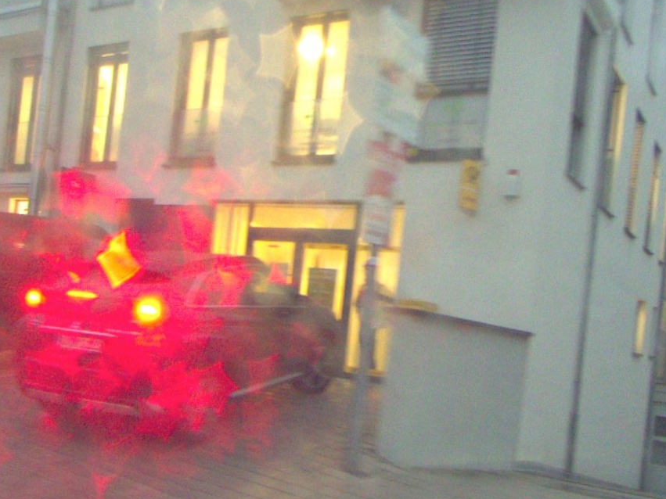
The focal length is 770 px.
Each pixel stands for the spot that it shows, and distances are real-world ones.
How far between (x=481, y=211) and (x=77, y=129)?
897 centimetres

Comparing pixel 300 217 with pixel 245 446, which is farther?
pixel 300 217

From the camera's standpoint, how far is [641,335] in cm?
1919

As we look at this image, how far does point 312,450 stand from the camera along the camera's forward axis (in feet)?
23.2

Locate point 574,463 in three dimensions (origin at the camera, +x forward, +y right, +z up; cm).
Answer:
(1312, 411, -352)

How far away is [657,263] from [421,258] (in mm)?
10637

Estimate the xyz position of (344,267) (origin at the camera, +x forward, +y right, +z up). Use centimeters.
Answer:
(1300, 18, -31)

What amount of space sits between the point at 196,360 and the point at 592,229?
8.98 metres

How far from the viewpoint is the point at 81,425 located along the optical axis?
6.50 meters

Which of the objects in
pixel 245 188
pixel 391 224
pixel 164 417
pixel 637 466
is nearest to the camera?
pixel 164 417

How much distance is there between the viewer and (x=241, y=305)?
7.62m

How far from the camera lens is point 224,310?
279 inches

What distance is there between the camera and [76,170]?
15.8 meters

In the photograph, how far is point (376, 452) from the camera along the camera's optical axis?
726cm

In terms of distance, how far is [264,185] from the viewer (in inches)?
530

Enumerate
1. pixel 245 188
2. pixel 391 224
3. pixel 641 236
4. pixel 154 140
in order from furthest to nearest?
1. pixel 641 236
2. pixel 154 140
3. pixel 245 188
4. pixel 391 224

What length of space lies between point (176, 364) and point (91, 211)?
9.65 m

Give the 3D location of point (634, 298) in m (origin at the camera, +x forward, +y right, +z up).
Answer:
(17.50, 6.65, -1.07)

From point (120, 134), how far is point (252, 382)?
8838 mm

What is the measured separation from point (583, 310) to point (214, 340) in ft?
27.4

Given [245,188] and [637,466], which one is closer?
[245,188]

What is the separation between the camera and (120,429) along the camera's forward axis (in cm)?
651

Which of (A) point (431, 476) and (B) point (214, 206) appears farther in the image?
(B) point (214, 206)
